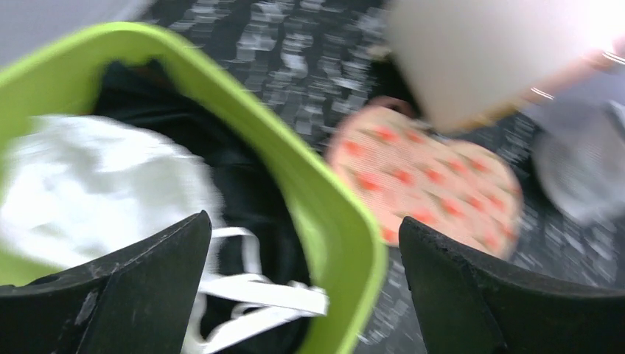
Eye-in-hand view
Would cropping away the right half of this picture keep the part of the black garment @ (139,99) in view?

yes

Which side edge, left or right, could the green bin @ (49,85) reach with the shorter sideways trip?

left

